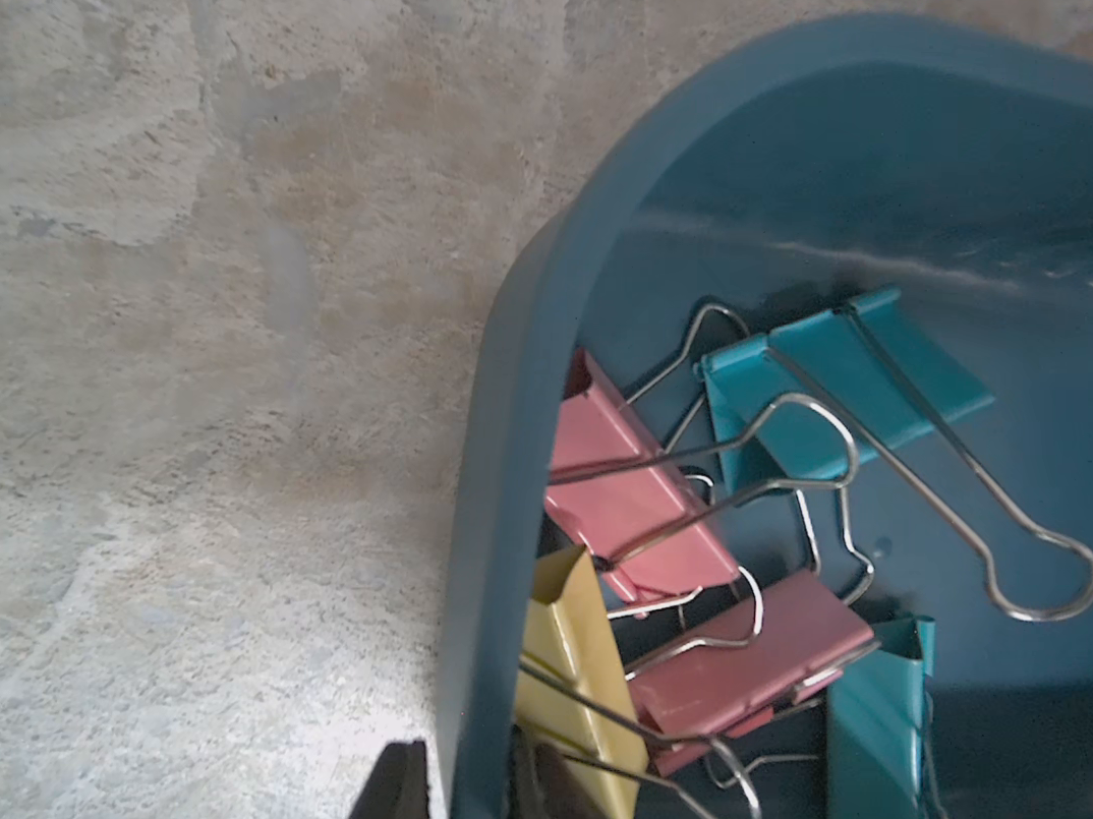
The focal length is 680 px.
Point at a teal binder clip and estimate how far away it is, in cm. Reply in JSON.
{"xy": [884, 804], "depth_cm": 15.0}
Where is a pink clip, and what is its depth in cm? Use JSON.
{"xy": [701, 690], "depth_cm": 13.9}
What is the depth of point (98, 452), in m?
0.12
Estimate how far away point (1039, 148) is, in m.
0.10
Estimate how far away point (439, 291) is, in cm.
13.4
